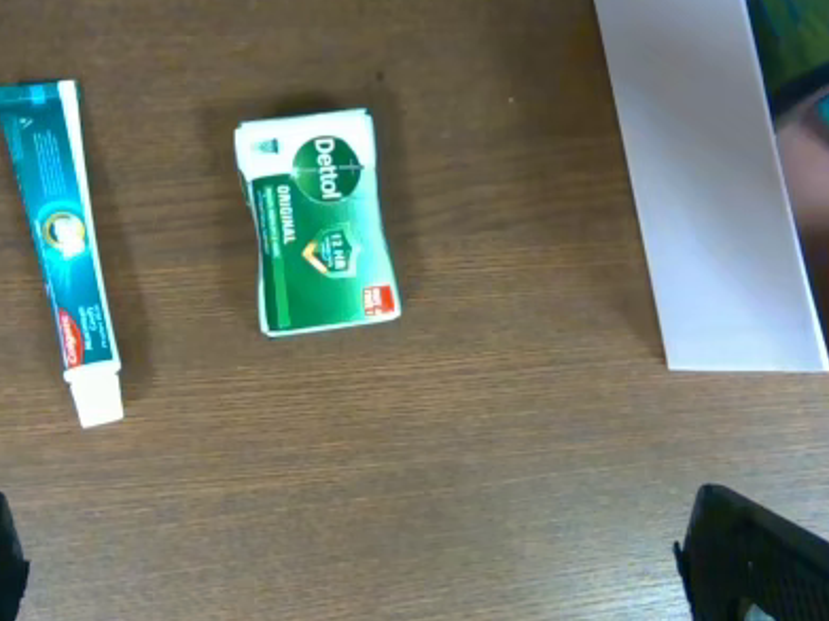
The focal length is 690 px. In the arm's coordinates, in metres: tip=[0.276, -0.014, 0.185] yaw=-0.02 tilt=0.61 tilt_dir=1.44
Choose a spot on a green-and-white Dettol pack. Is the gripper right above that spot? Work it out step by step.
Green-and-white Dettol pack: at (306, 155)
Spot straight below the gripper: (316, 430)
Offset right in the image ≈ -0.007 m
Offset up in the image ≈ 0.109 m
Image right, in the arm's axes = (cos(yaw), sin(yaw)) = (cos(-0.02), sin(-0.02)) = (1.000, -0.020)
Image up, in the arm's axes = (-sin(yaw), cos(yaw)) = (0.020, 1.000)
Move = offset right * image right + offset up * image up = -0.007 * (1.000, -0.020) + 0.109 * (0.020, 1.000) = (-0.005, 0.109) m
Goal = tip + move = (0.276, -0.014) + (-0.005, 0.109) = (0.271, 0.095) m
Length of the move = sqrt((-0.005)^2 + 0.109^2) = 0.109 m
Lined up (within 0.02 m)? 0.109 >= 0.02, so no
